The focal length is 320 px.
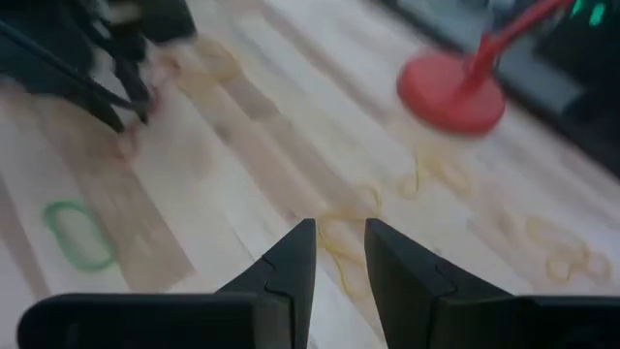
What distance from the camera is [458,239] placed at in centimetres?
32.0

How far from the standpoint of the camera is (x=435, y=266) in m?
0.071

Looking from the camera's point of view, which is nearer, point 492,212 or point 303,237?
point 303,237

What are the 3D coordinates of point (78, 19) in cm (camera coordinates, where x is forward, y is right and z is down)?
(20.5, -15.2, -10.3)

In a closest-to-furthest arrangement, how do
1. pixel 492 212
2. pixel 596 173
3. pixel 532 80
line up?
1. pixel 492 212
2. pixel 596 173
3. pixel 532 80

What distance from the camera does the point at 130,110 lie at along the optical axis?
334 millimetres

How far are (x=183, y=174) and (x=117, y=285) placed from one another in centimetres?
11.0

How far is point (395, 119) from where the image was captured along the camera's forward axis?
0.404 metres

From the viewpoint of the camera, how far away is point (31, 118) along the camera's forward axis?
30.6cm

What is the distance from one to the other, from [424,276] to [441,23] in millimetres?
587

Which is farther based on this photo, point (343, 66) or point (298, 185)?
point (343, 66)

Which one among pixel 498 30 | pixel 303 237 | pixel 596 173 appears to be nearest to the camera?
pixel 303 237

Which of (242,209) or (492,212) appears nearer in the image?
(242,209)

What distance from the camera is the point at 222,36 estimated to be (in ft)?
1.426

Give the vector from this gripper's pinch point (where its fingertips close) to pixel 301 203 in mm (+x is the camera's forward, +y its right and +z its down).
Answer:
(201, -20, 7)

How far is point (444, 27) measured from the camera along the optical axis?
53.2 centimetres

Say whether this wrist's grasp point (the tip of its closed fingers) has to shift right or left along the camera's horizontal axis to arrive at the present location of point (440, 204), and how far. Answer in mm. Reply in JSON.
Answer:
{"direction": "right", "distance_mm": 129}

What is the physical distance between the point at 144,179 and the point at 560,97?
57.7 centimetres

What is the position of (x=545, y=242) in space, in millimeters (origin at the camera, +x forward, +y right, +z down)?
(339, 254, 72)

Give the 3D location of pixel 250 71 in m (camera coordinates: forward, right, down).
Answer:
(0.404, -0.078, -0.135)

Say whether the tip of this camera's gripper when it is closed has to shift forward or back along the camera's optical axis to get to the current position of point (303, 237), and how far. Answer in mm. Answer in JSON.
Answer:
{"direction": "back", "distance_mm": 20}

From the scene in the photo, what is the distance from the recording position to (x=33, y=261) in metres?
0.237

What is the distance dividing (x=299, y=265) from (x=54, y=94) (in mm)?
292

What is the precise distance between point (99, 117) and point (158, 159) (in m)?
0.064

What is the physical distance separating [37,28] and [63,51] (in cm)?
1.7

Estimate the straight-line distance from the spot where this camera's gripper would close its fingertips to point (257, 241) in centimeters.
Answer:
18.4

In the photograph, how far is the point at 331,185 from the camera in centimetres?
32.8
